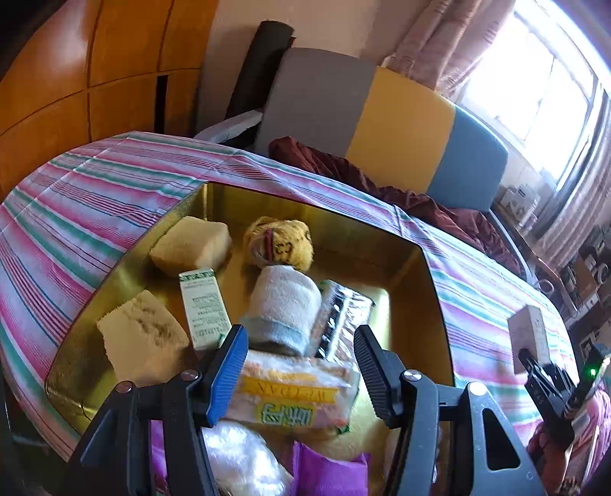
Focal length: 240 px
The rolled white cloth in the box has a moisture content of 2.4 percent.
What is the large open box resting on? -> It is resting on a striped cloth spread over the bed.
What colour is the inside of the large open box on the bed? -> The inside of the box is gold.
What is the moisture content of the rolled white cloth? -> 2.4 percent
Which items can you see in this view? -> Open box, sponges, rolled cloth, small carton, packets, striped bedspread, padded headboard, curtains, window, second gripper
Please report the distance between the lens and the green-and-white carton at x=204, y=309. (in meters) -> 0.15
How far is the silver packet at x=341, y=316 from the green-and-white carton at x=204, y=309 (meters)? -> 0.11
